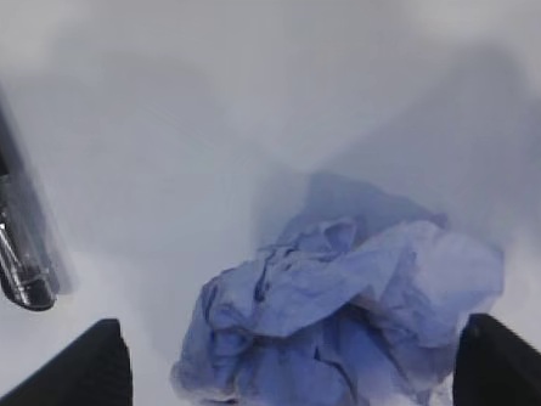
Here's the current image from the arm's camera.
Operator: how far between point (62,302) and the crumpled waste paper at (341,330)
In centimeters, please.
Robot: roughly 9.1 cm
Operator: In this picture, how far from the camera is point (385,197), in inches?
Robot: Somewhere near 6.1 in.
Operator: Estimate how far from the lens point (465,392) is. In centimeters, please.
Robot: About 11.0 cm.
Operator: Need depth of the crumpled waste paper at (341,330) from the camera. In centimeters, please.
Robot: Looks like 12.2 cm.
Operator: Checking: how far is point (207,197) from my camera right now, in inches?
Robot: 6.4 in or so.
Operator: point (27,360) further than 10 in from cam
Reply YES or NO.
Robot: NO.
